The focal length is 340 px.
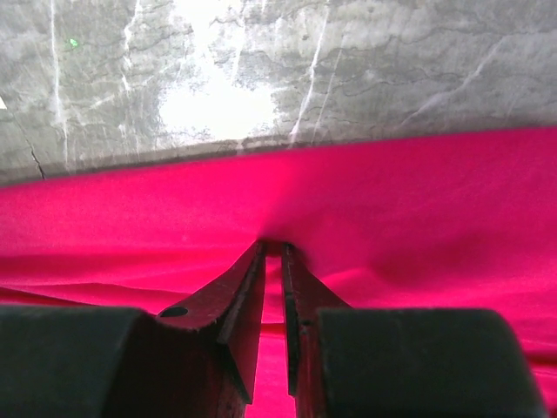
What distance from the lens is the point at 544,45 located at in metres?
0.090

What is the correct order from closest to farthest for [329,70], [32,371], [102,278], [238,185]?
1. [32,371]
2. [329,70]
3. [238,185]
4. [102,278]

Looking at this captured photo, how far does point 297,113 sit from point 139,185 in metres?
0.071

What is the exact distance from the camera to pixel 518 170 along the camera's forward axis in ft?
0.356

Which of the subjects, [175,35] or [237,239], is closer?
[175,35]

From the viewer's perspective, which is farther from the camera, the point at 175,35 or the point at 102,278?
the point at 102,278

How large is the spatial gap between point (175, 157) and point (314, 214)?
5.8 cm

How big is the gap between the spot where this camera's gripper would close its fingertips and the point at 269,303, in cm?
2.9

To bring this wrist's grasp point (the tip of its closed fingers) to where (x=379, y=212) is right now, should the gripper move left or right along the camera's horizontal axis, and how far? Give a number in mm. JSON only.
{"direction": "right", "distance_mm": 40}

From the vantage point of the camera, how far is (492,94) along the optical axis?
0.328ft

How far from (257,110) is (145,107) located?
41 mm

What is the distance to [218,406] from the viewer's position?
70mm

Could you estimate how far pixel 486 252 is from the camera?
0.126m

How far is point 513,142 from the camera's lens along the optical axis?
0.104 meters

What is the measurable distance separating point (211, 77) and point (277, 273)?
0.274 ft

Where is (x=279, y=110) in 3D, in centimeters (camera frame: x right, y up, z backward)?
(-0.2, 3.2, -11.4)

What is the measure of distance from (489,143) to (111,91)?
127 mm

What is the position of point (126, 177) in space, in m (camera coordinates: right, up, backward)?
(-0.064, 0.012, -0.137)

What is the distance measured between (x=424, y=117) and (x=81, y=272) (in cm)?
16.5

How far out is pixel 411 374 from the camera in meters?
0.030

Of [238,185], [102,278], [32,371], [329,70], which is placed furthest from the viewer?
[102,278]

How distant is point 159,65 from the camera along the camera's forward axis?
0.111m

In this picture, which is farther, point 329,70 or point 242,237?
point 242,237

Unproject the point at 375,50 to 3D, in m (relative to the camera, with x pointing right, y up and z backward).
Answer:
(0.026, 0.045, -0.098)

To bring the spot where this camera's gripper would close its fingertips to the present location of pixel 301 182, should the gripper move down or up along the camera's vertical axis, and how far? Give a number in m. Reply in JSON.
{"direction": "up", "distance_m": 0.027}

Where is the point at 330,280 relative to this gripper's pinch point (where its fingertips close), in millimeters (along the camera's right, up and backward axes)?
(25, -14, -2)

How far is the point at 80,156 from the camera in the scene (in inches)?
5.49
